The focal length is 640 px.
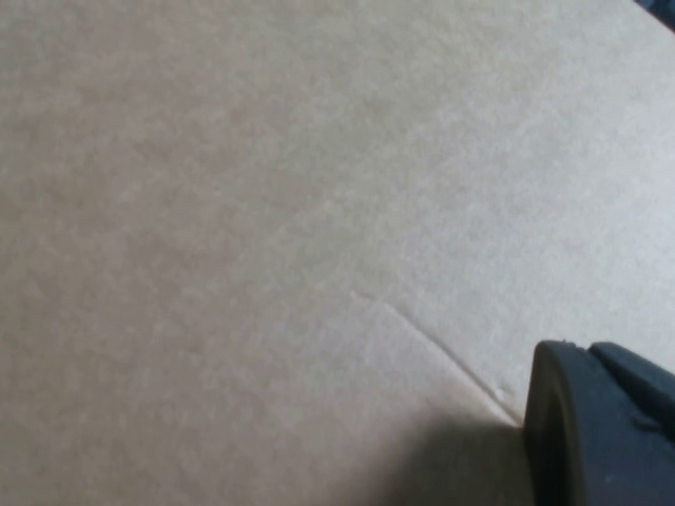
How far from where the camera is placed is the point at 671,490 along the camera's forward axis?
0.229 ft

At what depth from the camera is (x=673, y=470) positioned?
74mm

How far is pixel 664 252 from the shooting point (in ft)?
0.464

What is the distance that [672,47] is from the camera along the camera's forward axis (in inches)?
7.36
